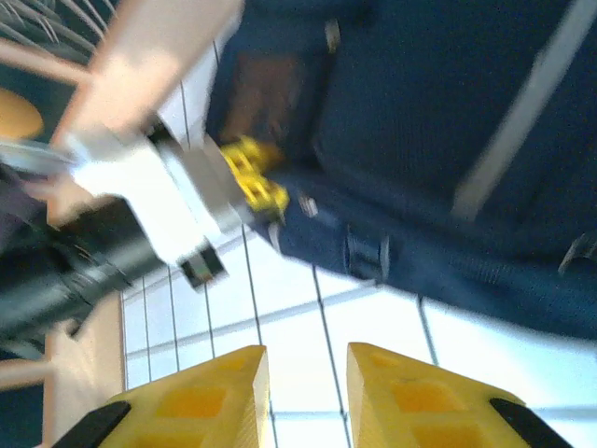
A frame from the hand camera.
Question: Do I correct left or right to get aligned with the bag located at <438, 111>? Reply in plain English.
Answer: To bring the tool in line with the bag located at <438, 111>, nudge it right.

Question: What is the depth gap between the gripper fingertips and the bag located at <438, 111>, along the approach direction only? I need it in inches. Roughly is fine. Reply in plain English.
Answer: Depth-wise, along the approach, the bag located at <438, 111> lies in front of the fingers by 6 inches.

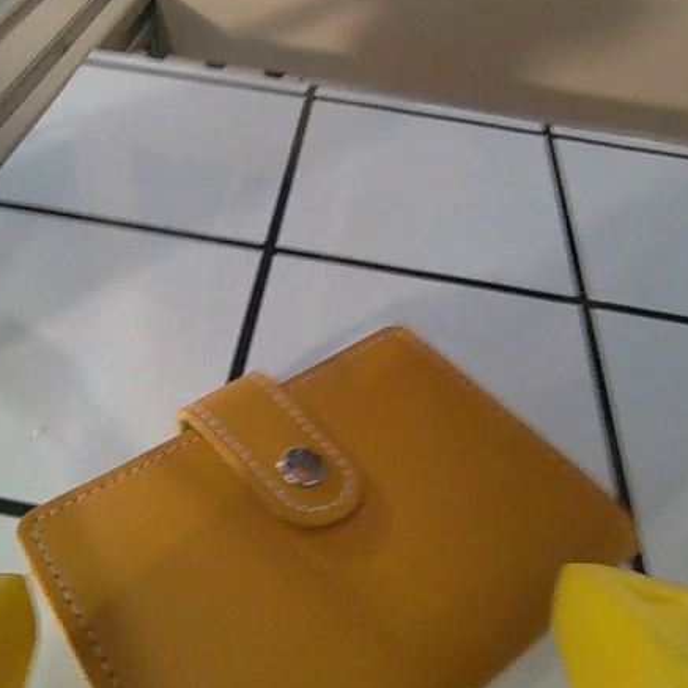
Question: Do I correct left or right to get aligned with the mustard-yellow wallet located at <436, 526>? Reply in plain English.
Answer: To bring the tool in line with the mustard-yellow wallet, nudge it right.

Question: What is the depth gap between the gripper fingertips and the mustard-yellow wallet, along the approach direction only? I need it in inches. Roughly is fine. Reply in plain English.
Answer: Depth-wise, along the approach, the mustard-yellow wallet lies in front of the fingers by 1 inch.

